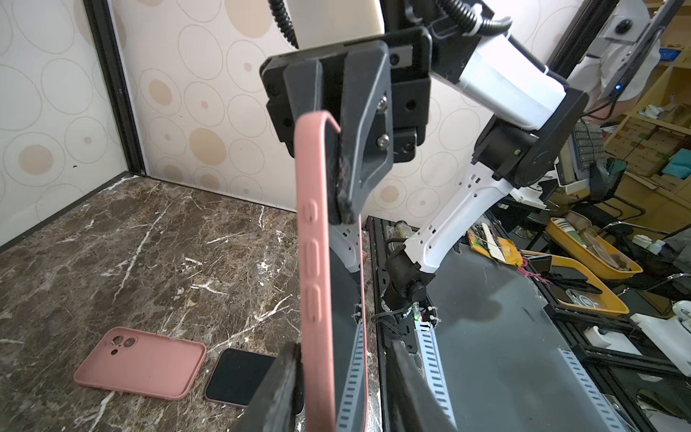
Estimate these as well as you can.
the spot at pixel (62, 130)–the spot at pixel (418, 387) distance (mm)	816
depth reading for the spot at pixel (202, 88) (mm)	620
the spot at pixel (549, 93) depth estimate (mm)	293
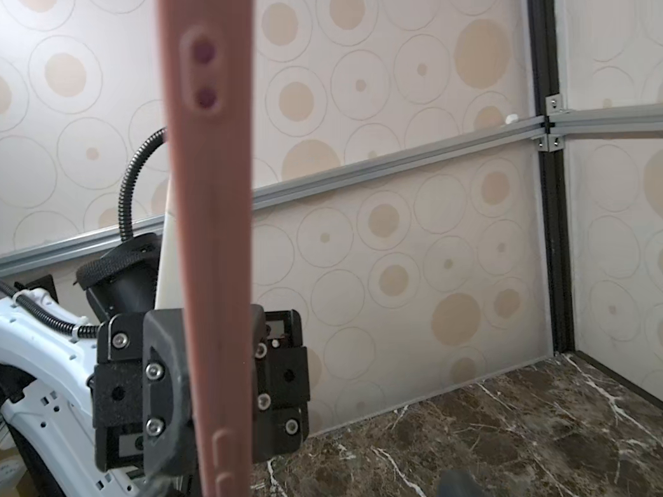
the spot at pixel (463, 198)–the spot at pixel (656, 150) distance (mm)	286
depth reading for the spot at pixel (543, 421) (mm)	709
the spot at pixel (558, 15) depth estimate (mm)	752
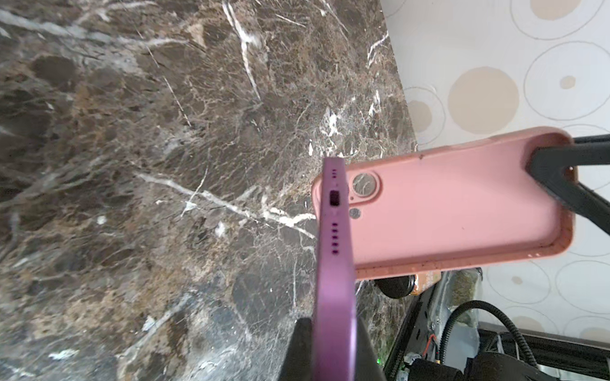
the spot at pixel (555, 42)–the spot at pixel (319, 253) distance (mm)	502
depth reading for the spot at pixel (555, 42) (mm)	380
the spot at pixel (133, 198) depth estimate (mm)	174
